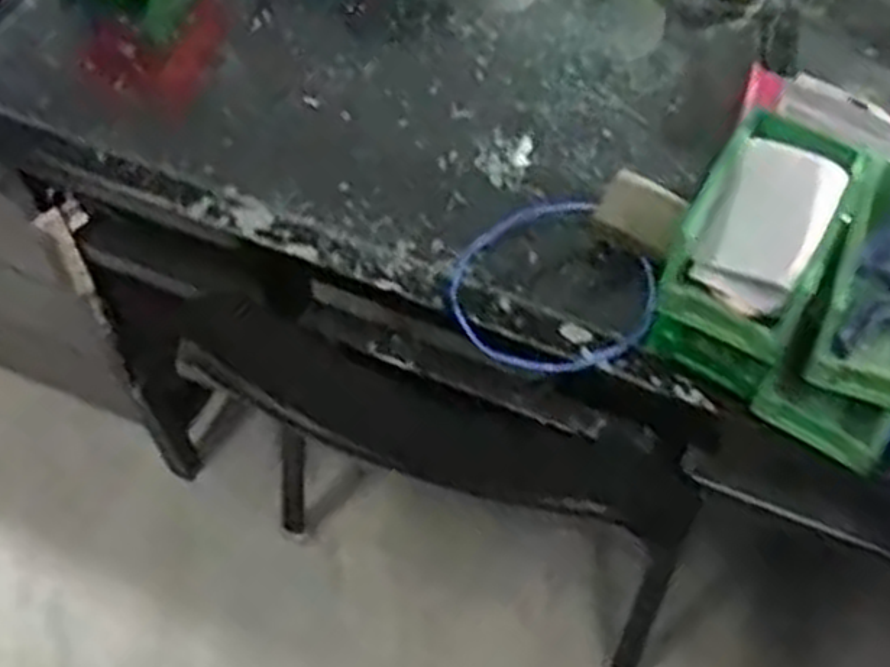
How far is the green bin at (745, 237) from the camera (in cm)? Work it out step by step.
Edges: (781, 115), (667, 356)
Physical span ≈ 20.6 cm
Span in pixels = √((781 − 667)² + (356 − 115)²) = 267 px
Focal length ≈ 1090 px
Depth = focal length × physical span ÷ span in pixels = 1090 × 20.6 ÷ 267 = 84.1 cm
